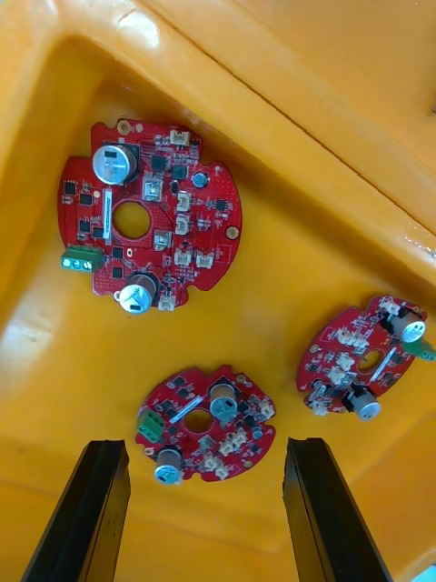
Question: the depth at the spot at (290, 569)? Round it.
Answer: 31 centimeters

Question: The spot at (185, 267) or the spot at (92, 422): which one is nearer the camera?
Answer: The spot at (185, 267)

Question: please estimate depth for the round red circuit board @ (207, 423)
Round it.
Answer: 24 centimeters

